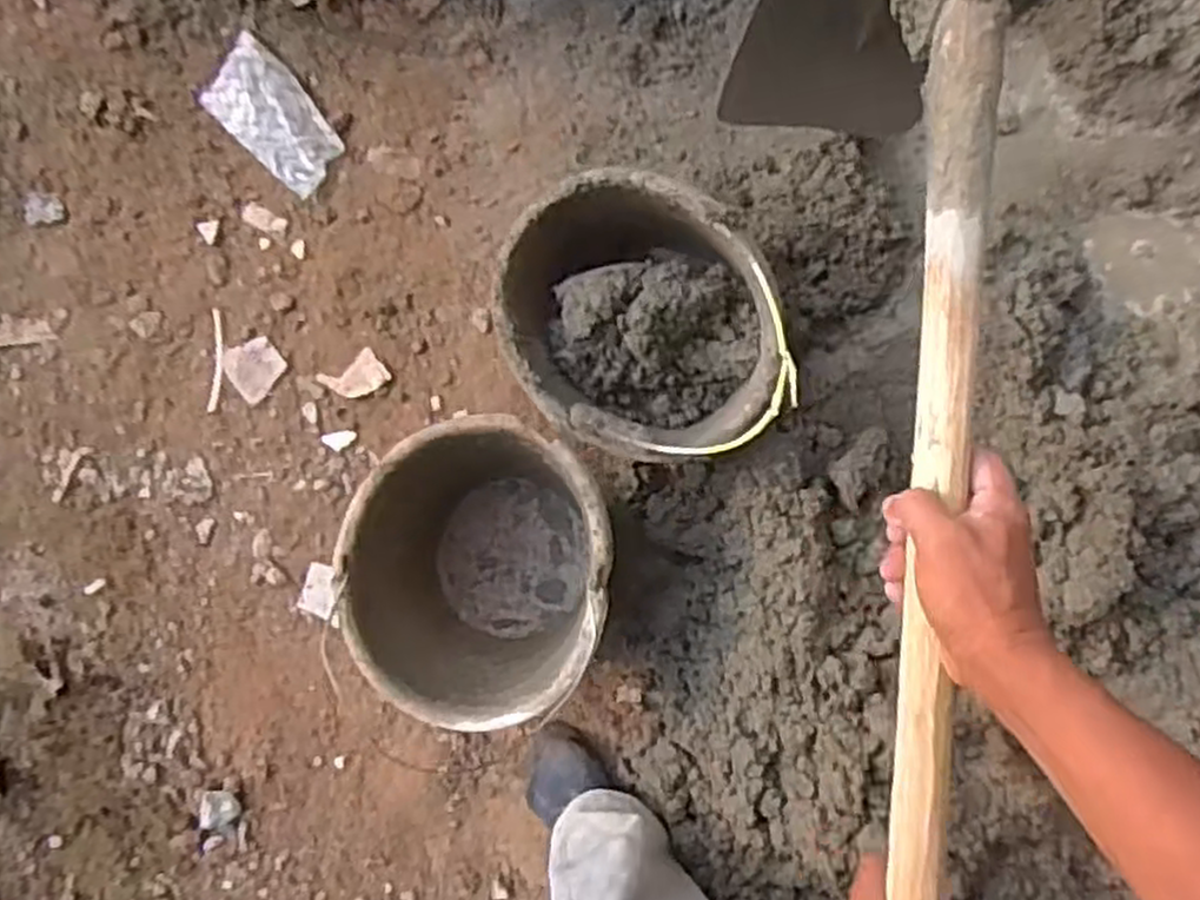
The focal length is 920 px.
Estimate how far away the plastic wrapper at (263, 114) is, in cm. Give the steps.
Edge pixels: (221, 65), (329, 168)
Physical size ≈ 18.1 cm
Size in the image = √((329 − 221)² + (168 − 65)²) = 149 px
Distance = focal length × physical size ÷ size in the image = 920 × 18.1 ÷ 149 = 111.8 cm
